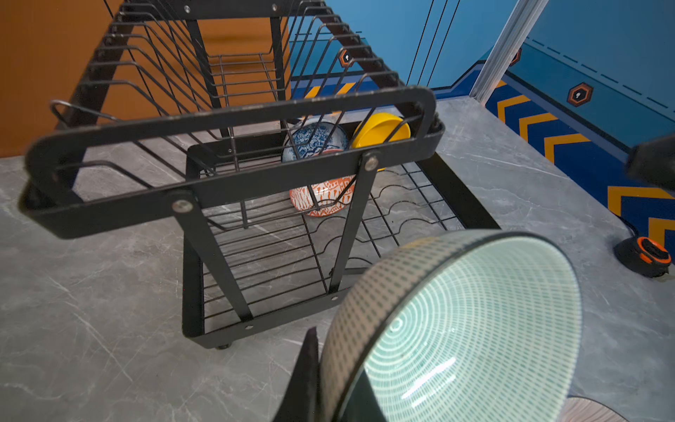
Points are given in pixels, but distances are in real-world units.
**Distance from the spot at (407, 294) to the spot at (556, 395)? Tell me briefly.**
Roughly 10.4 cm.

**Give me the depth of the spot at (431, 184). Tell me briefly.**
About 44.3 cm from the camera.

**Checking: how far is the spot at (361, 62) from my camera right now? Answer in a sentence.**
Its depth is about 19.3 cm.

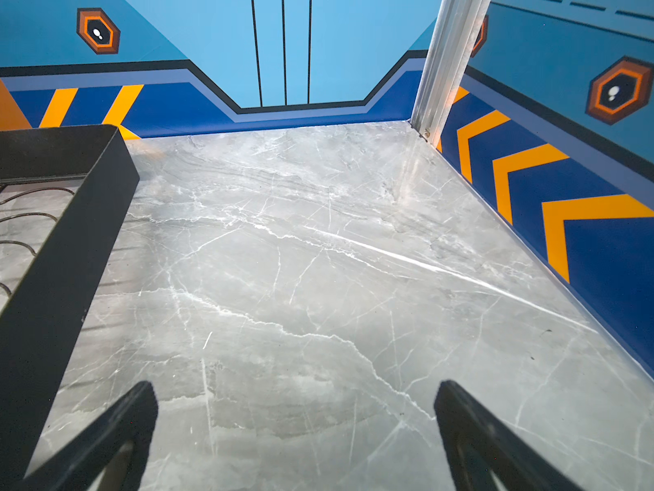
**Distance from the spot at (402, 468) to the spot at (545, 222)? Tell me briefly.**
Roughly 29.2 cm.

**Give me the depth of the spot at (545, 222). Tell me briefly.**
About 32.3 cm from the camera.

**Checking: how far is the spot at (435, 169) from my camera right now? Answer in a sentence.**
Its depth is about 35.0 cm.

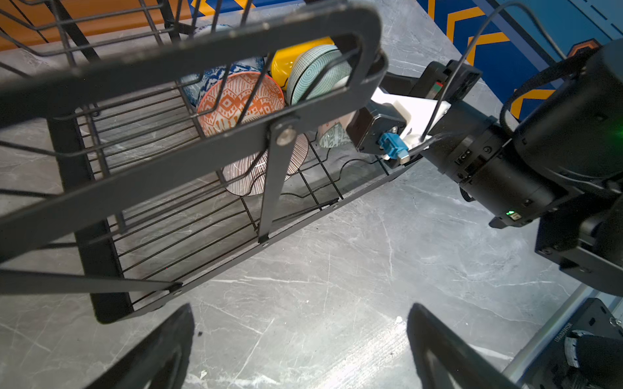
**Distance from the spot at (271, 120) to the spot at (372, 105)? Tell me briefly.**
Roughly 10.5 cm.

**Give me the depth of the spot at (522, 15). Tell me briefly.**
About 48.1 cm from the camera.

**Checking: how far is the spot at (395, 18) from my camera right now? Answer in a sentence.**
Its depth is about 53.4 cm.

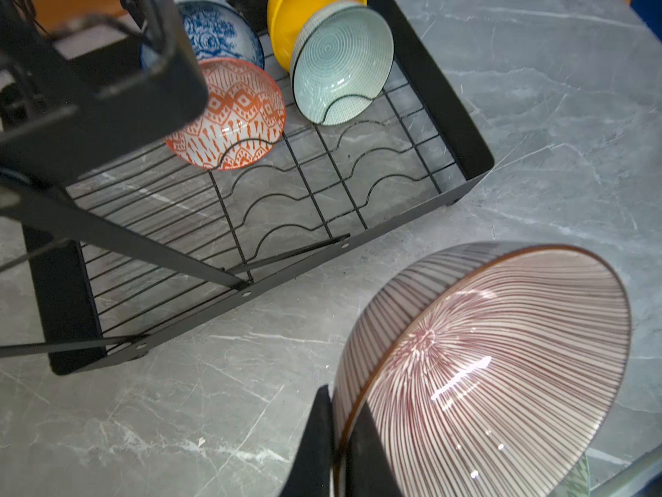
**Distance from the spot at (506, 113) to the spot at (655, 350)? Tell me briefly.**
Roughly 29.0 cm.

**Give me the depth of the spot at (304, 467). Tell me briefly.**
About 6.3 cm from the camera.

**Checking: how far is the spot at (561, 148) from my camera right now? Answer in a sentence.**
Its depth is about 32.8 cm.

